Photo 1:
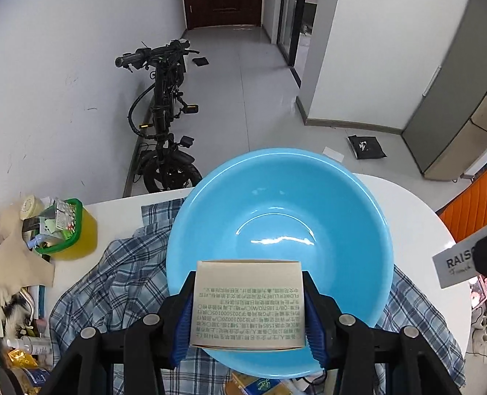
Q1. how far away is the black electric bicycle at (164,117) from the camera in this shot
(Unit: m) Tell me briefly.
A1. It's 0.922 meters away.

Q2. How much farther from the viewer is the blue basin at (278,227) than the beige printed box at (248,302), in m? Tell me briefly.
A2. The blue basin at (278,227) is 0.291 meters farther back.

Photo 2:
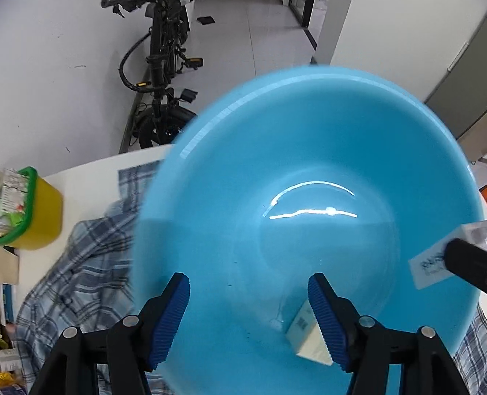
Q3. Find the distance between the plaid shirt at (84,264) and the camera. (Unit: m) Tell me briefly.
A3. Close to 0.214 meters.

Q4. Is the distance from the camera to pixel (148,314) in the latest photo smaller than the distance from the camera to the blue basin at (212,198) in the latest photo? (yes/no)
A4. Yes

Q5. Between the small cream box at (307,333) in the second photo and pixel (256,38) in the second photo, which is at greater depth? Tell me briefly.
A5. Pixel (256,38) in the second photo is the more distant one.

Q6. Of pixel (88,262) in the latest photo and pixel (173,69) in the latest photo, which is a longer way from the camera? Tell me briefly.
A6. It's pixel (173,69) in the latest photo.

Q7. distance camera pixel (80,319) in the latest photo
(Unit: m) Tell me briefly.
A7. Roughly 0.194 meters from the viewpoint.

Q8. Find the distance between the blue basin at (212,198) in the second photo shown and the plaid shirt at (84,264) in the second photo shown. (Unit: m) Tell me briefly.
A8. Somewhere around 0.197 meters.

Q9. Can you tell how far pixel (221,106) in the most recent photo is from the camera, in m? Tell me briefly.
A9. Depth: 0.126 meters.

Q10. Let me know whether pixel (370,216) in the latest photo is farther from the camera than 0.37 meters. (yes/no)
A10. No

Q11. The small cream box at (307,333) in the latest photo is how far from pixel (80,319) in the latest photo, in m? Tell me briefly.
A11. Around 0.267 meters, point to point.

